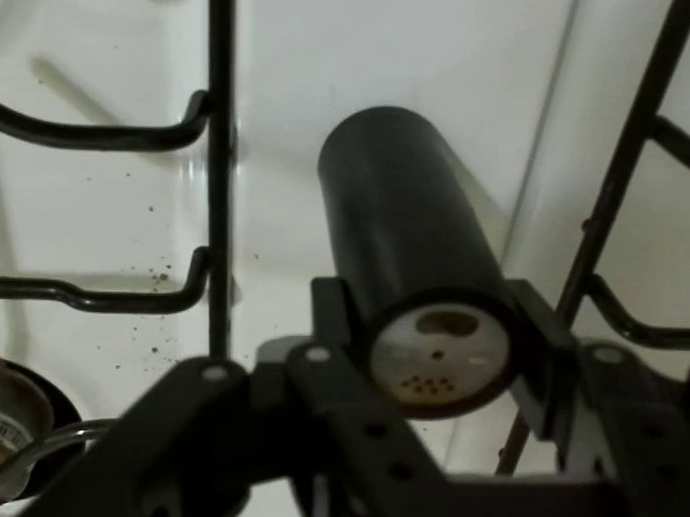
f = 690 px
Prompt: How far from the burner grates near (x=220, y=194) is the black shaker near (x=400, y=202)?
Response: 8.6 cm

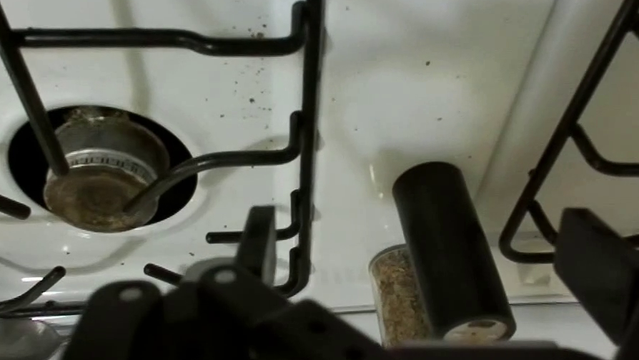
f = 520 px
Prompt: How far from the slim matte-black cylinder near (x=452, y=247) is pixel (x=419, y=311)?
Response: 6.8 cm

